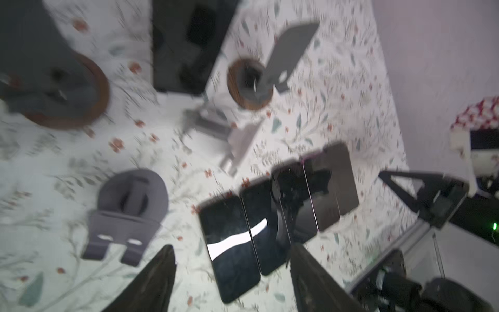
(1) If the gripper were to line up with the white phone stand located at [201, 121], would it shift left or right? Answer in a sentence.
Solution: Relative to my fingers, the white phone stand located at [201, 121] is on my left.
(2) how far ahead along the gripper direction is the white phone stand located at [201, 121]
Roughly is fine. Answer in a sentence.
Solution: Ignoring sideways offset, the white phone stand located at [201, 121] is ahead of the fingertips along the approach axis by 7 in.
